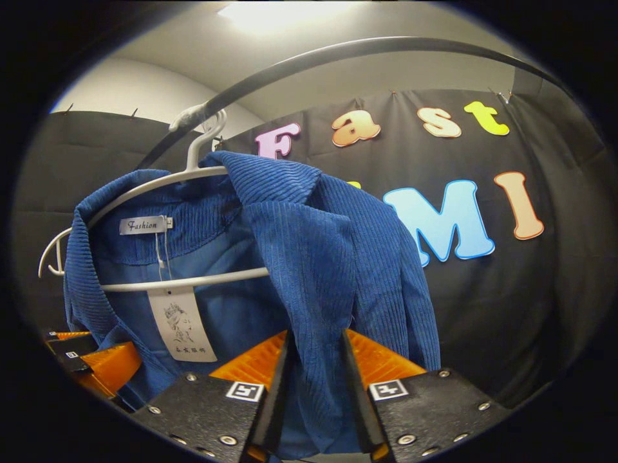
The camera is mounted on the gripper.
Prompt: distance camera the spot at x=430, y=305
Response: 16.6 centimetres

Prompt: distance camera the spot at x=316, y=90
Response: 183.4 centimetres

Prompt: distance camera the spot at x=336, y=125
Response: 87.0 centimetres

Prompt: distance camera the spot at x=291, y=144
Response: 93.8 centimetres

Prompt: distance camera the spot at x=361, y=307
Response: 14.0 centimetres

Prompt: distance camera the spot at x=250, y=105
Response: 194.3 centimetres

Prompt: Depth estimate for the spot at x=433, y=355, please.
Response: 14.3 centimetres

